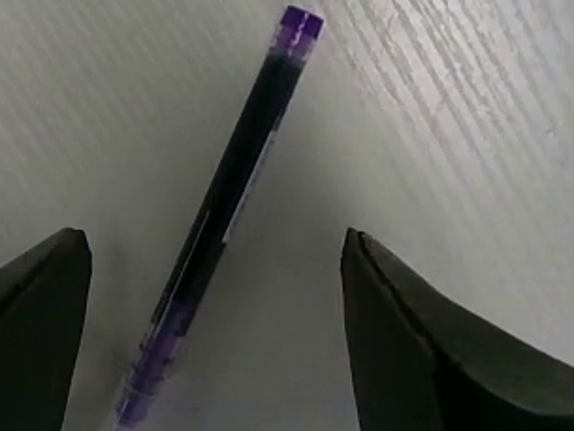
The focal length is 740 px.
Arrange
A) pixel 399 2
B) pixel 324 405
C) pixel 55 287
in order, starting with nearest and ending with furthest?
pixel 55 287 < pixel 399 2 < pixel 324 405

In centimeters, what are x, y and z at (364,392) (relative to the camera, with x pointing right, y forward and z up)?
(1.3, 12.8, -3.0)

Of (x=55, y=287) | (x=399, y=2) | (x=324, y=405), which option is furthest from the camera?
(x=324, y=405)

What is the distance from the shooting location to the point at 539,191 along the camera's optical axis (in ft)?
0.60

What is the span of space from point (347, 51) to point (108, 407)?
111mm

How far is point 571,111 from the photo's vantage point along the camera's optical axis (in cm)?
17.8

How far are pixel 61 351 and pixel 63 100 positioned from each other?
0.244 ft

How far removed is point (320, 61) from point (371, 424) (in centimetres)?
8.9

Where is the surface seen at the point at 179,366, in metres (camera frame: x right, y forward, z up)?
(-0.028, 0.192, -0.039)

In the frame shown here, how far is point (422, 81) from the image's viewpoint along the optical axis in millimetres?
177

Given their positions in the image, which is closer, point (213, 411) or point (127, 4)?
point (127, 4)

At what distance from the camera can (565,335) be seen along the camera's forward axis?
0.19 metres

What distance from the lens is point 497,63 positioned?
0.577 feet

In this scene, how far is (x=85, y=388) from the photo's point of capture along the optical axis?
0.640ft

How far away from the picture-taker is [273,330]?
0.19m

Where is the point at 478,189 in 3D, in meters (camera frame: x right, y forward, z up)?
(0.046, 0.182, 0.007)

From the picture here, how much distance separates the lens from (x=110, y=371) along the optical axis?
194mm

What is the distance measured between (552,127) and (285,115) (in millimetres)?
64

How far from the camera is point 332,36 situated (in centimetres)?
17.5

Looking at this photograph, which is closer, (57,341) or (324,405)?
(57,341)

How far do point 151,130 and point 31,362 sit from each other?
0.08 metres

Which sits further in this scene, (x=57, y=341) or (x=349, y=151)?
(x=349, y=151)

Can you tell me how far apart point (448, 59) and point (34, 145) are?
0.341ft
